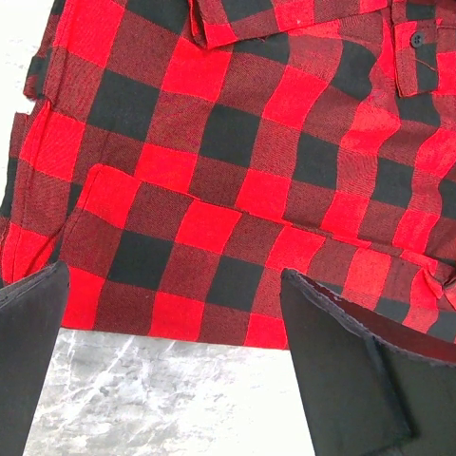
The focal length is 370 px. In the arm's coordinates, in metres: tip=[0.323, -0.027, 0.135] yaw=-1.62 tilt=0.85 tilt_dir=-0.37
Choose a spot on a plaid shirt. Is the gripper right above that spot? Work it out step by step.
Plaid shirt: pixel (209, 146)
Going straight down, the gripper lands at: (124, 242)
Error right in the picture ≈ 0.060 m
Error up in the picture ≈ 0.067 m
Picture right, in the arm's axes = (cos(yaw), sin(yaw)) = (cos(-1.62), sin(-1.62)) = (-0.049, -0.999)
Picture up, in the arm's axes = (-sin(yaw), cos(yaw)) = (0.999, -0.049)
Move = error right × picture right + error up × picture up = 0.060 × (-0.049, -0.999) + 0.067 × (0.999, -0.049) = (0.064, -0.063) m
New position = tip + move = (0.323, -0.027) + (0.064, -0.063) = (0.387, -0.090) m
Distance to move = √(0.064² + (-0.063)²) = 0.090 m
Lined up (within 0.02 m)? 0.090 ≥ 0.02, so no
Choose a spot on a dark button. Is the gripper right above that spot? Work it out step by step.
Dark button: pixel (418, 38)
Going straight down, the gripper lands at: (124, 242)
Error right in the picture ≈ 0.248 m
Error up in the picture ≈ 0.168 m
Picture right, in the arm's axes = (cos(yaw), sin(yaw)) = (cos(-1.62), sin(-1.62)) = (-0.049, -0.999)
Picture up, in the arm's axes = (-sin(yaw), cos(yaw)) = (0.999, -0.049)
Move = error right × picture right + error up × picture up = 0.248 × (-0.049, -0.999) + 0.168 × (0.999, -0.049) = (0.156, -0.256) m
New position = tip + move = (0.323, -0.027) + (0.156, -0.256) = (0.479, -0.283) m
Distance to move = √(0.156² + (-0.256)²) = 0.300 m
Lined up (within 0.02 m)? 0.300 ≥ 0.02, so no
